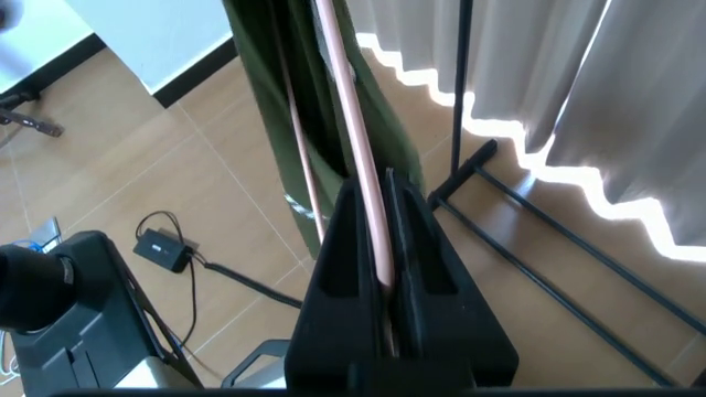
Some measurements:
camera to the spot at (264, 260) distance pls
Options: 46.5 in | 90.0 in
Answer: 46.5 in
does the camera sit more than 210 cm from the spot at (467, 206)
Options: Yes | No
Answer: No
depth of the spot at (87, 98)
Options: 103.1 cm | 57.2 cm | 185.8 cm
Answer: 185.8 cm
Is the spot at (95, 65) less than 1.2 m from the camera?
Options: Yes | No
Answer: No
